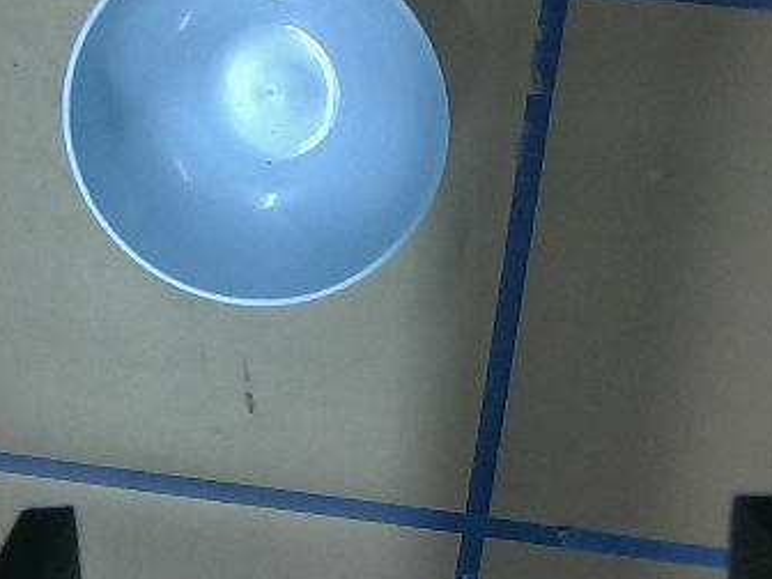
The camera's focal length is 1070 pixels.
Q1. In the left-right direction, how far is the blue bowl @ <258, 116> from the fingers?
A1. The left-right offset of the blue bowl @ <258, 116> with respect to the end effector is 1.4 inches left.

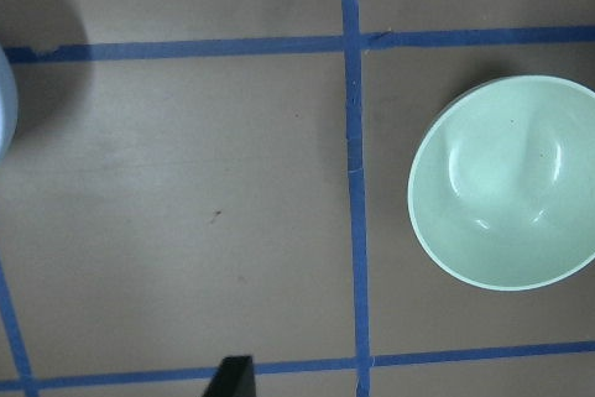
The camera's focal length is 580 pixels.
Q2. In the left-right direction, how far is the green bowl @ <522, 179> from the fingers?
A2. The left-right offset of the green bowl @ <522, 179> with respect to the end effector is 3.2 inches right.

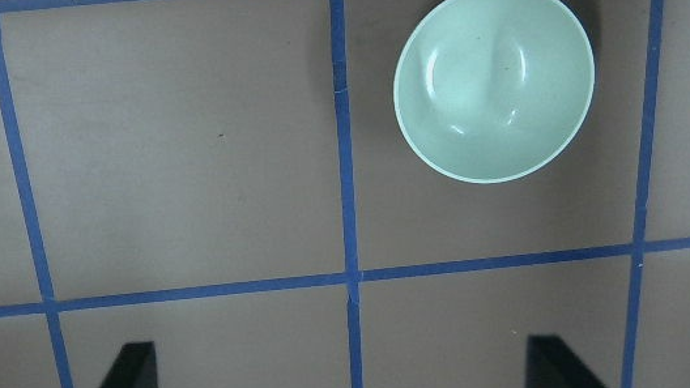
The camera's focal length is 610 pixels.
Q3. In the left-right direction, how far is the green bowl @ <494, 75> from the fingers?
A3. The left-right offset of the green bowl @ <494, 75> with respect to the end effector is 5.4 inches right.

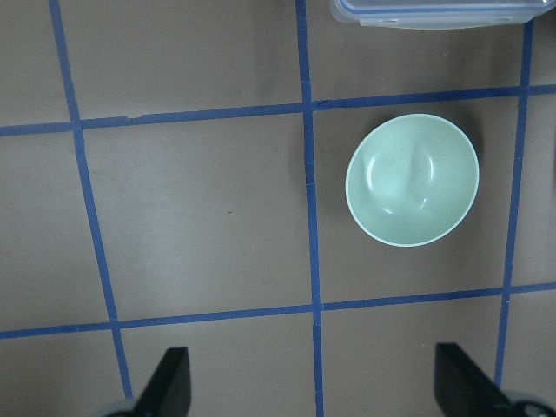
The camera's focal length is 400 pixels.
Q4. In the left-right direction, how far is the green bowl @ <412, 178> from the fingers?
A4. The left-right offset of the green bowl @ <412, 178> with respect to the end effector is 5.3 inches right.

